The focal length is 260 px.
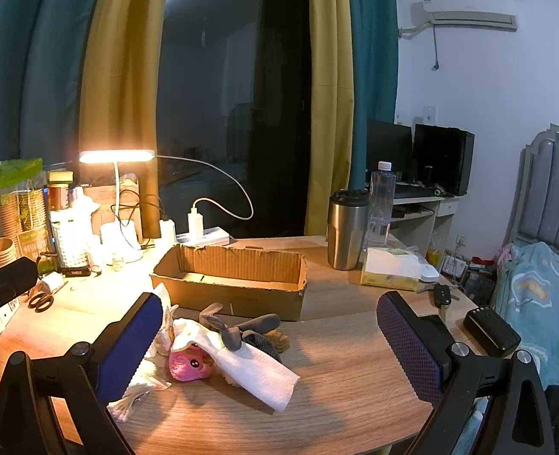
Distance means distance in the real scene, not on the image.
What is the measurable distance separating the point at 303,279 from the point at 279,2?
1.359m

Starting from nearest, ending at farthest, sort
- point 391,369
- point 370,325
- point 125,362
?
point 125,362, point 391,369, point 370,325

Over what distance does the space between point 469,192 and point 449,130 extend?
51.8cm

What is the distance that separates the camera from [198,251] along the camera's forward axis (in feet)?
1.675

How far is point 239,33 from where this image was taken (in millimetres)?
951

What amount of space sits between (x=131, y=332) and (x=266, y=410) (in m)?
0.254

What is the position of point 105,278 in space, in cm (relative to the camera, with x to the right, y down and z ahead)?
(-37.5, 11.5, 47.3)

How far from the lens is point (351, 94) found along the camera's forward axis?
1.033 m

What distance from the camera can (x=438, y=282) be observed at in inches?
19.50

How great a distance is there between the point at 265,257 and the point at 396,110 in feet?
6.041

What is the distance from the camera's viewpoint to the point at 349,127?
1085 mm

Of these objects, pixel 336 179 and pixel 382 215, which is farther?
pixel 336 179

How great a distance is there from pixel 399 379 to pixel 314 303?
0.211 m

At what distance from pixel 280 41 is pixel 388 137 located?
2.921ft

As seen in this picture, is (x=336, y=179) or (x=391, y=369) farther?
(x=336, y=179)

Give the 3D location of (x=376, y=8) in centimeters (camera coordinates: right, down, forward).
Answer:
(66.3, -142.8, 120.3)

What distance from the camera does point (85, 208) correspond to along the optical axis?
0.485 meters

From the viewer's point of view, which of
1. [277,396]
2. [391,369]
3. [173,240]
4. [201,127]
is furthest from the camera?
[201,127]

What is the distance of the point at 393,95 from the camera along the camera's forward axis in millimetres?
1442

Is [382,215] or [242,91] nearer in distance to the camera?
[382,215]

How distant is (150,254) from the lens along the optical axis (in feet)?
1.952

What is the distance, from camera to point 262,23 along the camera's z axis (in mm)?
995

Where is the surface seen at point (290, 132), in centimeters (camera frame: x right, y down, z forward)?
(5.5, -44.4, 117.9)
